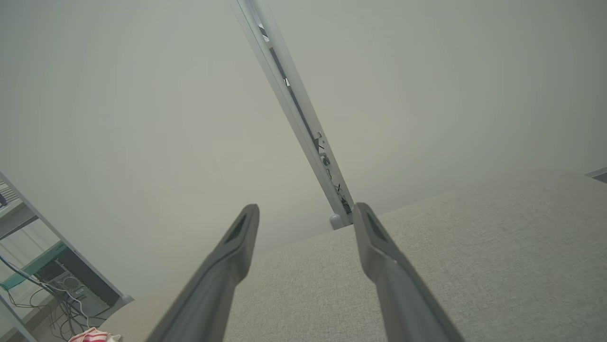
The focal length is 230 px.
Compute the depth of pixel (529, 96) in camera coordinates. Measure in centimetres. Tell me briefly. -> The range from the camera to pixel (529, 96) is 55.2cm.
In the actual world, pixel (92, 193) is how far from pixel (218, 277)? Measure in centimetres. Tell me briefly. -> Pixel (218, 277) lies at a distance from pixel (92, 193) of about 95.6cm.
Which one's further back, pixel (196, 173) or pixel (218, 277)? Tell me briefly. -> Ranking pixel (196, 173) and pixel (218, 277) by depth, the farther comes out as pixel (196, 173).
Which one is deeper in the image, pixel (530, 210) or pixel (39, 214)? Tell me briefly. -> Of pixel (39, 214) and pixel (530, 210), the camera is farther from pixel (39, 214).
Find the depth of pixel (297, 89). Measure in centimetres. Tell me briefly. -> The distance between the lens and pixel (297, 89) is 61.6cm.
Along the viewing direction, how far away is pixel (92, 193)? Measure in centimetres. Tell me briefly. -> Along the camera's viewing axis, pixel (92, 193) is 75.7cm out.
